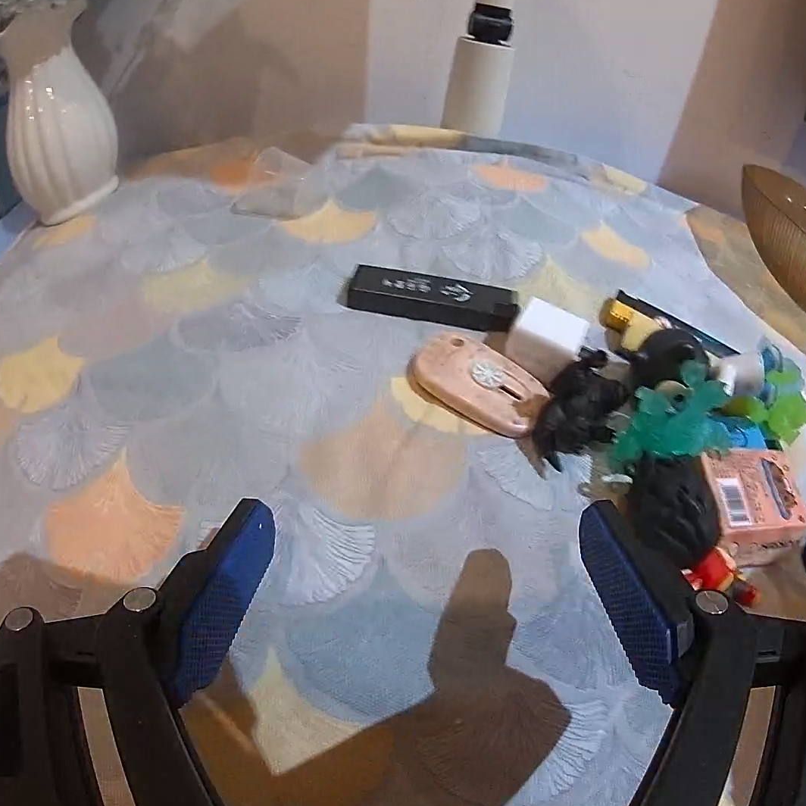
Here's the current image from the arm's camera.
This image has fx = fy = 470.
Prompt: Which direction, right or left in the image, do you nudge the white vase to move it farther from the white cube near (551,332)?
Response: Left.

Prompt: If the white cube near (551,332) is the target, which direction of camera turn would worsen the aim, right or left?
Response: Left.

